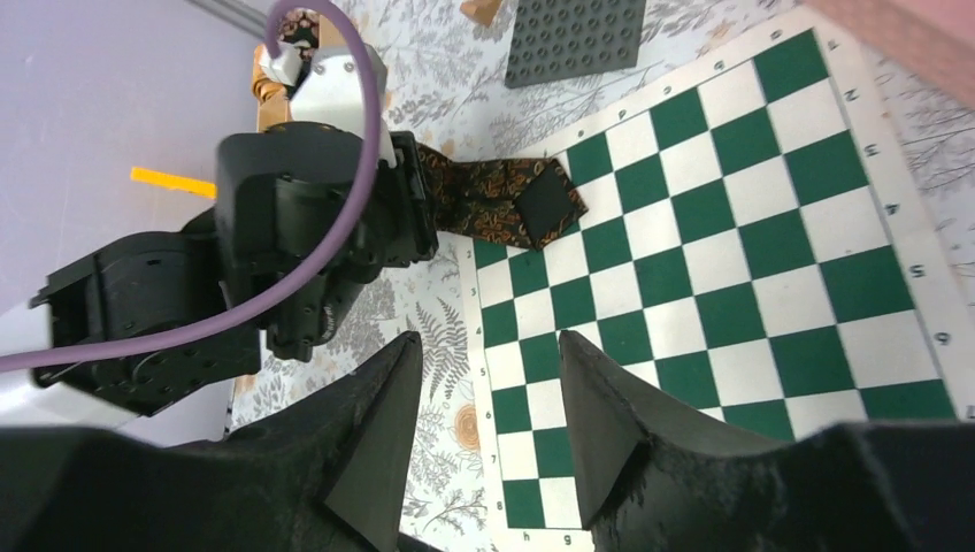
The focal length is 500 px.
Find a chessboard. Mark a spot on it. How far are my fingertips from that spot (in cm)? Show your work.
Where the fingertips would meet: pixel (489, 343), depth: about 14.9 cm
Chessboard: pixel (746, 270), depth: about 31.9 cm
Forward = object depth - fingertip depth = 31.9 - 14.9 = 17.0 cm
Right of the fingertips: about 16.5 cm
Down from the fingertips: about -2.5 cm
Total distance = sqrt(forward^2 + right^2 + down^2) = sqrt(17.0^2 + 16.5^2 + (-2.5)^2) = 23.8 cm
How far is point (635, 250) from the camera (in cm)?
36.9
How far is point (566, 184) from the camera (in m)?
0.410
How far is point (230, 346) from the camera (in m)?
0.249
